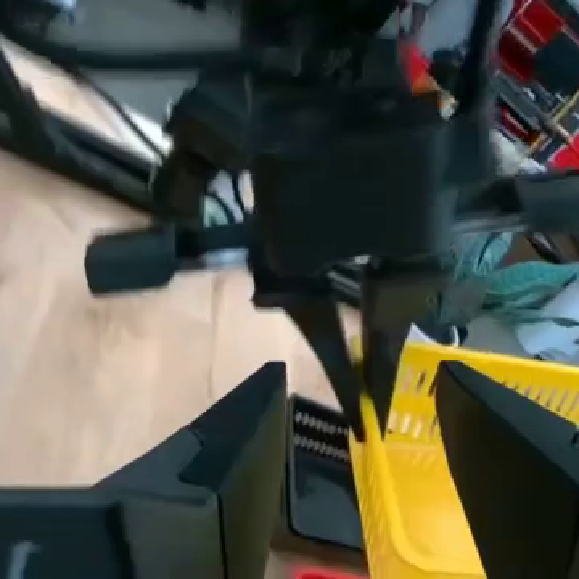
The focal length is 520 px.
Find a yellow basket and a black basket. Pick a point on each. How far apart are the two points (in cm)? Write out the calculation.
Yellow basket: at (399, 523), depth ≈ 15.8 cm
Black basket: at (320, 509), depth ≈ 41.6 cm
Offset across the image ≈ 10.4 cm
Depth offset = 41.6 - 15.8 = 25.8 cm
Distance = √(offset across the image² + depth offset²) = √(10.4² + 25.8²) = 27.8 cm
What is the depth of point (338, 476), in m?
0.46
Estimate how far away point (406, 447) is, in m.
0.25
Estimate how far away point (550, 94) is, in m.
3.93
